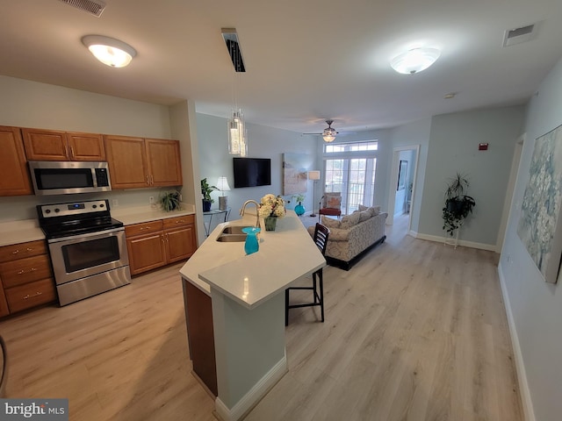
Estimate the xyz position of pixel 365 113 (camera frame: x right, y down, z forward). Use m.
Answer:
(1.66, -1.90, 4.38)

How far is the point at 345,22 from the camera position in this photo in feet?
5.27

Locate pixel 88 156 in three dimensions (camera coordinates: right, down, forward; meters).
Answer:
(-2.56, -0.72, 2.97)

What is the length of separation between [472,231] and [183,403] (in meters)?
5.57

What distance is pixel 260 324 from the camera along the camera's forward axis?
157cm

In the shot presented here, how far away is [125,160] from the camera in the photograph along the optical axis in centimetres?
328

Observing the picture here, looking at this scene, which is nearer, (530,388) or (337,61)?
(530,388)

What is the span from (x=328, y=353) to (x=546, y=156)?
2638mm

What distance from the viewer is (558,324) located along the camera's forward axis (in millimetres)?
1355

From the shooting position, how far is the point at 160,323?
2.42 metres

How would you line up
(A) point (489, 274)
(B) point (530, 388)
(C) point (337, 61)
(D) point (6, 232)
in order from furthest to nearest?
(A) point (489, 274)
(D) point (6, 232)
(C) point (337, 61)
(B) point (530, 388)

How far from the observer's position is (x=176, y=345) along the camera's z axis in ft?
7.00

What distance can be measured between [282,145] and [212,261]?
5.26 meters

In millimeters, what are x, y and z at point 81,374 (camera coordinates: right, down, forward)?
(-1636, 1349, 1832)

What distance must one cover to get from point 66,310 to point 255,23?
360cm

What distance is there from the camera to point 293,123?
18.0 feet

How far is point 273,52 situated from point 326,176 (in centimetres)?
626

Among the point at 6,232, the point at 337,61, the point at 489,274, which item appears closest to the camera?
the point at 337,61

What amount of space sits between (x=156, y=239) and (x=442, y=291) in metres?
4.17

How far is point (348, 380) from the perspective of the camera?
1794 mm

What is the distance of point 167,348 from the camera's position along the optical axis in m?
2.09

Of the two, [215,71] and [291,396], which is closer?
[291,396]

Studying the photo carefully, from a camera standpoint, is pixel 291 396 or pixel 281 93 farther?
pixel 281 93
